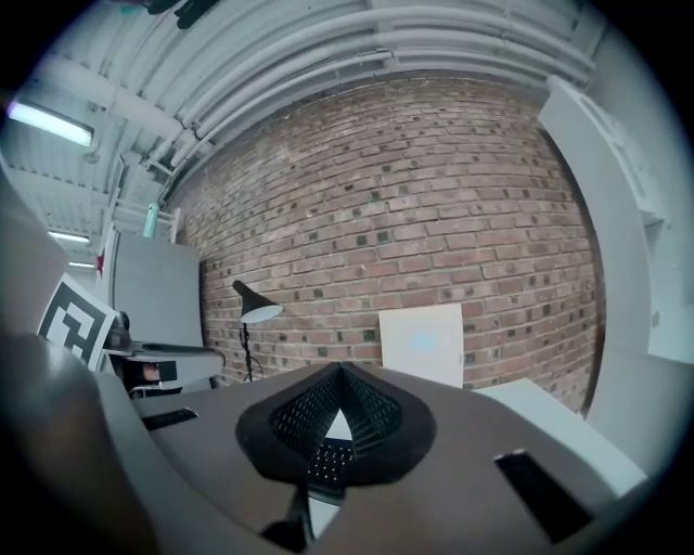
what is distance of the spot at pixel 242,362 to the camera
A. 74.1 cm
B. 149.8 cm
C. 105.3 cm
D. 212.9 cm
A.
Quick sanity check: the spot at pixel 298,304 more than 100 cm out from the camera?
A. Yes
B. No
B.
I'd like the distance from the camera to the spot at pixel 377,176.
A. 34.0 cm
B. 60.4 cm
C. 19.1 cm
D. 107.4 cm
B.
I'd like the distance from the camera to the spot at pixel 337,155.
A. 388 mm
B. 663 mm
B.
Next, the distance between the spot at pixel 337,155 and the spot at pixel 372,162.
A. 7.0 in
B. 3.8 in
A.
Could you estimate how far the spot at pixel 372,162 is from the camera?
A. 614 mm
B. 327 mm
A.
